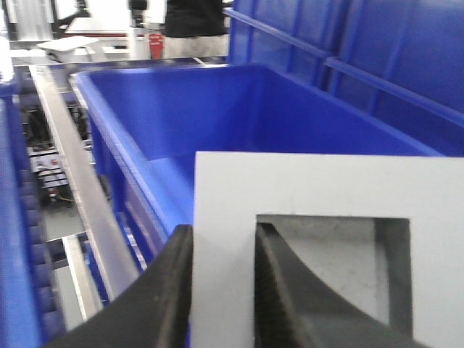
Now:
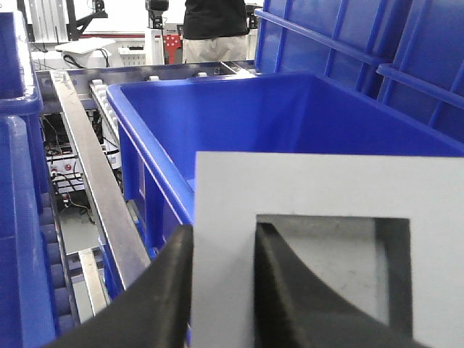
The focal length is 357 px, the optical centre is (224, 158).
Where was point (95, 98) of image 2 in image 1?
[72, 90]
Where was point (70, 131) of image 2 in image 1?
[48, 119]
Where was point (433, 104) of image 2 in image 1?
[371, 91]
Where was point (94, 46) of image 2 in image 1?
[77, 44]
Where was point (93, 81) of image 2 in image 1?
[72, 75]
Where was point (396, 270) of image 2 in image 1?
moved
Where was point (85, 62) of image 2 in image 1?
[68, 60]
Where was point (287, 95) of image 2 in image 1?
[243, 84]
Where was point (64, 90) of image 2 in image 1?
[42, 82]
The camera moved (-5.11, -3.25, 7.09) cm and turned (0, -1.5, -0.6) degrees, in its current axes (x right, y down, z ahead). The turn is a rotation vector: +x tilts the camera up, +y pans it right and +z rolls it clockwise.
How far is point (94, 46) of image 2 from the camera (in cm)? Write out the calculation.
In image 1: (77, 44)
Lens distortion: small
Without the rotation = (77, 44) rotated by (0, 1.5, 0.6) degrees = (89, 44)
Parallax in x = 89 - 94 = -5 px, too small to triangulate
Depth by eye ≈ 174.0 cm
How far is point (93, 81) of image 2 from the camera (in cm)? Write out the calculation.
In image 1: (72, 75)
Lens distortion: small
Without the rotation = (72, 75) rotated by (0, 1.5, 0.6) degrees = (84, 74)
Parallax in x = 84 - 93 = -9 px, too small to triangulate
Depth by eye ≈ 94.1 cm
